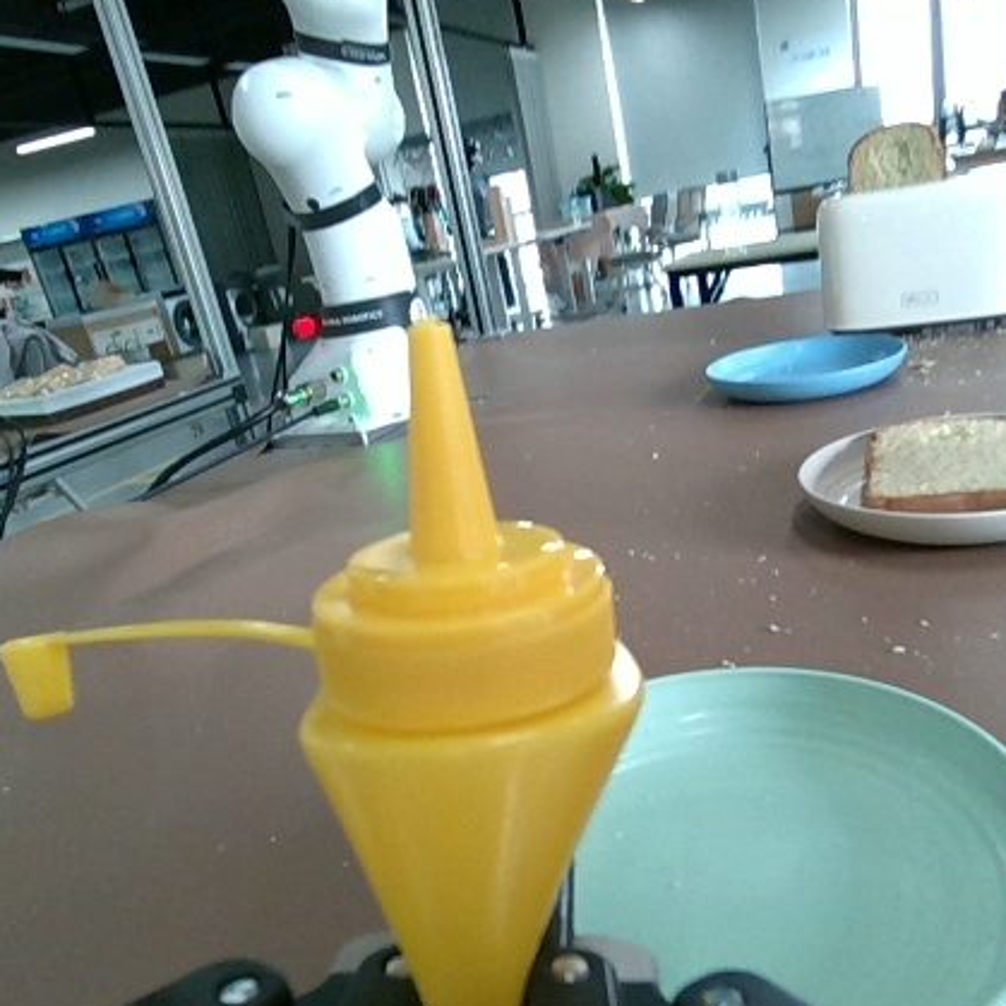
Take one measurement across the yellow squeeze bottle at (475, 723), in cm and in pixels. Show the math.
Real size ≈ 4.1 cm
Opposite edges: (322, 784), (632, 662)
Apparent size = √((632 − 322)² + (784 − 662)²) = 333 px
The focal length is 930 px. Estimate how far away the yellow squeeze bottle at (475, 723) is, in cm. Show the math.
Depth = focal length × real size / apparent size = 930 × 4.1 / 333 = 11.5 cm
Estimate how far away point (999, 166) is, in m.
1.023
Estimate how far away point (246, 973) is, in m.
0.113
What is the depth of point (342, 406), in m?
1.074
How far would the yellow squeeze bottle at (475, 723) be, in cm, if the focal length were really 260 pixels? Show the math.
Depth = focal length × real size / apparent size = 260 × 4.1 / 333 = 3.2 cm
